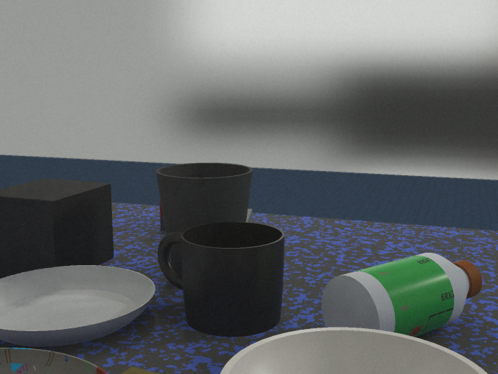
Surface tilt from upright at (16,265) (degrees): 0°
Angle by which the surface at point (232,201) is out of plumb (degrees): 8°
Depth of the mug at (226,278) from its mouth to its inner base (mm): 65 mm
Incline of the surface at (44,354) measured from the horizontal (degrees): 79°
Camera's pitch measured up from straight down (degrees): 79°
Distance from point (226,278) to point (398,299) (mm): 122 mm
